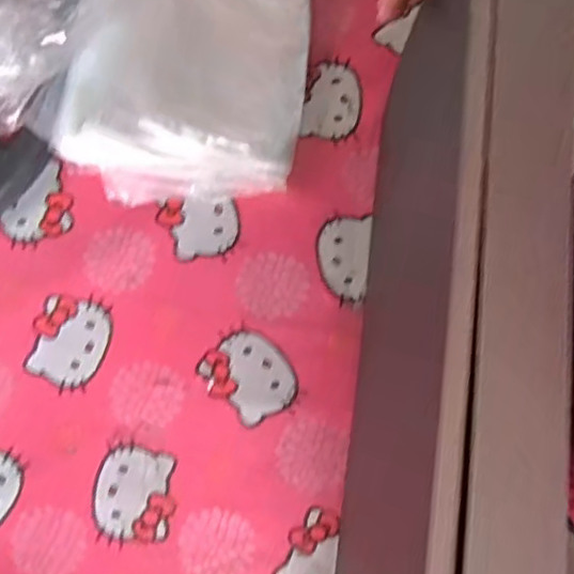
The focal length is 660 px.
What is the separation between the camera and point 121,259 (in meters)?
0.627

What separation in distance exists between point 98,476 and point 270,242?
0.265 metres

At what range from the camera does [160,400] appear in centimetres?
61.6

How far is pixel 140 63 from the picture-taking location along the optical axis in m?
0.617

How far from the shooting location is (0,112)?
0.605 meters

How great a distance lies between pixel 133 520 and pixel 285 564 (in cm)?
14.1

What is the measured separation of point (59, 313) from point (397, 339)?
31.6 centimetres

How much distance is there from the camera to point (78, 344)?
24.48 inches

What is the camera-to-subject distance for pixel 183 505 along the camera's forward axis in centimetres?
61.2

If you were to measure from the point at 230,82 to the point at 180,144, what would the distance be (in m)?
0.080

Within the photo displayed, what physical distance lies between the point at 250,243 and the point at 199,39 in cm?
20.6

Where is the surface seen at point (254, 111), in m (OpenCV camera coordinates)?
(-0.031, -0.167, 0.613)

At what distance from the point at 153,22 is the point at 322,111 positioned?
0.611 feet

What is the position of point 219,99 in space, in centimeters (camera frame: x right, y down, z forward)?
(-6.5, -17.9, 61.6)

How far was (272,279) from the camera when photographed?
0.620m

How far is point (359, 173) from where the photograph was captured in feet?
2.053

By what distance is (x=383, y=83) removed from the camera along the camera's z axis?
2.070ft

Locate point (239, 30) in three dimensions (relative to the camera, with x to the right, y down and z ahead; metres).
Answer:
(-0.046, -0.249, 0.617)
